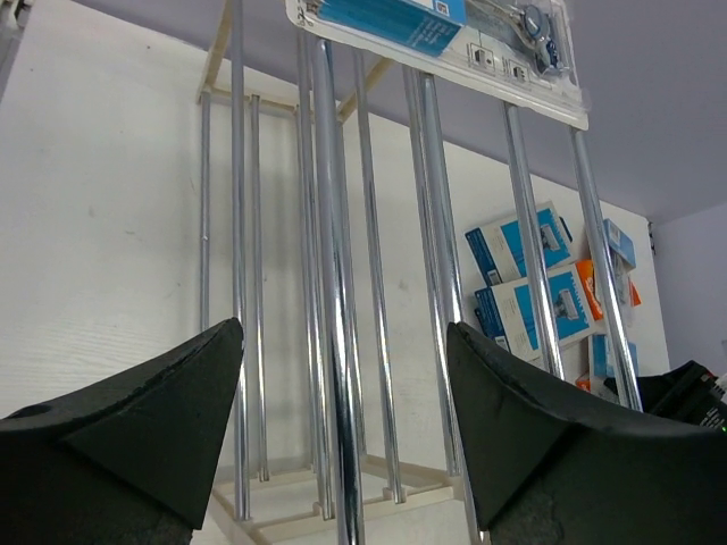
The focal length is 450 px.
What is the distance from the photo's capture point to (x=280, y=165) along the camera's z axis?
57.3 cm

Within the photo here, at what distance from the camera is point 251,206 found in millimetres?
542

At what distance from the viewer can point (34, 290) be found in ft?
1.379

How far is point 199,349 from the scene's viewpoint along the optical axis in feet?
0.369

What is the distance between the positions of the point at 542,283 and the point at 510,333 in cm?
40.1

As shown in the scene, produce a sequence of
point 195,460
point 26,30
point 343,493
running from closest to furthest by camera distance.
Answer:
point 195,460 < point 343,493 < point 26,30

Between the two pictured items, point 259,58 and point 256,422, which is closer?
point 256,422

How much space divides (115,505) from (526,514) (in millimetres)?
71

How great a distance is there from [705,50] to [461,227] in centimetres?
36.1

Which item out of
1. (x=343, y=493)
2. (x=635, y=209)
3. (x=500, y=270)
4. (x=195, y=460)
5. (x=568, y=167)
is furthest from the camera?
(x=635, y=209)

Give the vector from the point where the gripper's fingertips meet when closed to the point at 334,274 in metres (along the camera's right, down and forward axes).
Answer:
(-0.005, -0.018, 0.024)

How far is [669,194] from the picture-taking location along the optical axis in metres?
0.861

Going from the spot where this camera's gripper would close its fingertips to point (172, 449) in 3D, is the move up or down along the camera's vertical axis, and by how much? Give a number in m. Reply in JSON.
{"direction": "down", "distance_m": 0.020}

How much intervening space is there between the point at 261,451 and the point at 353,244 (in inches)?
10.90

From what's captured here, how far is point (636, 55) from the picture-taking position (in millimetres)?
537

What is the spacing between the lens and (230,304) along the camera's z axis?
1.649 feet

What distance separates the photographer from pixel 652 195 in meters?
0.869

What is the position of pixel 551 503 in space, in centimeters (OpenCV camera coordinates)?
(3.0, 3.6, 7.0)

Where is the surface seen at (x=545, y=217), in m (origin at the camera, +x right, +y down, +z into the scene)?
(0.309, -0.101, 0.744)

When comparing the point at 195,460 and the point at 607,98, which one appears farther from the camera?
the point at 607,98

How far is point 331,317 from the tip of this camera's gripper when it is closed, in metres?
0.024

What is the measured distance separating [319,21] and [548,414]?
19.2 cm

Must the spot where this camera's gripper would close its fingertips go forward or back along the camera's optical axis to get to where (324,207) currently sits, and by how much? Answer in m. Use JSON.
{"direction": "forward", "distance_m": 0.031}

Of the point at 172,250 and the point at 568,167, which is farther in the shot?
the point at 568,167

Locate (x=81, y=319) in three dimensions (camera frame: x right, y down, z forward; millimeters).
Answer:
(-273, 41, 432)

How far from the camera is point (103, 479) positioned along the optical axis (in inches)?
2.75

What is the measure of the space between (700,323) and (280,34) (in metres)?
0.945
